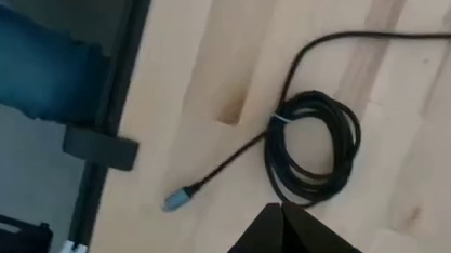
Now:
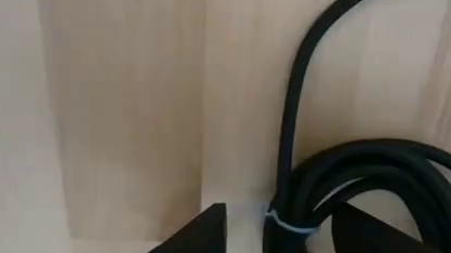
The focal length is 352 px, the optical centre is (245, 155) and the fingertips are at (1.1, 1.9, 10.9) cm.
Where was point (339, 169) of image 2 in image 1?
[303, 101]
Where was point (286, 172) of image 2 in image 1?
[282, 99]
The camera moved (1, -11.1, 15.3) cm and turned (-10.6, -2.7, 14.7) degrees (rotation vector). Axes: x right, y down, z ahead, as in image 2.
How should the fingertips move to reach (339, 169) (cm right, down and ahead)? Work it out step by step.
Same point in image 1: (303, 101)
Lens distortion: small
Without the rotation = (303, 101) rotated by (10.6, 2.7, -14.7) degrees = (298, 15)
Parallax in y = 15 - 169 = -154 px
Pixels from centre = 15 - 155 = -140 px
Depth = (focal length * move down - pixels from centre * move ahead) / parallax = (352 * (-11.1) - (-140) * 15.3) / (-154) = (-3907.2 - (-2142)) / (-154) = -1765.2 / (-154) = 11.5 cm
Right of the camera = (x - centre x) * depth / focal length = (339 - 245) * 11.5 / 352 = 3.1 cm
Down from the camera = (y - centre y) * depth / focal length = (169 - 155) * 11.5 / 352 = 0.5 cm
Offset = (right, down, depth) - fingertips = (3.1, 0.5, 11.5) - (1.1, 1.9, 10.9) = (2.0, -1.4, 0.6) cm
Would closing now pinch that exact spot? maybe
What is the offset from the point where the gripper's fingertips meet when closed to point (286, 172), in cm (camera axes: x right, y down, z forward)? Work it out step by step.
Same point in image 1: (282, 99)
Lens distortion: small
Without the rotation = (282, 99) rotated by (10.6, 2.7, -14.7) degrees = (276, 19)
Parallax in y = 19 - 172 = -153 px
Pixels from centre = 19 - 155 = -136 px
Depth = (focal length * move down - pixels from centre * move ahead) / parallax = (352 * (-11.1) - (-136) * 15.3) / (-153) = (-3907.2 - (-2080.8)) / (-153) = -1826.4 / (-153) = 11.9 cm
Right of the camera = (x - centre x) * depth / focal length = (286 - 245) * 11.9 / 352 = 1.4 cm
Down from the camera = (y - centre y) * depth / focal length = (172 - 155) * 11.9 / 352 = 0.6 cm
Offset = (right, down, depth) - fingertips = (1.4, 0.6, 11.9) - (1.1, 1.9, 10.9) = (0.3, -1.3, 1.0) cm
Would closing now pinch that exact spot? maybe
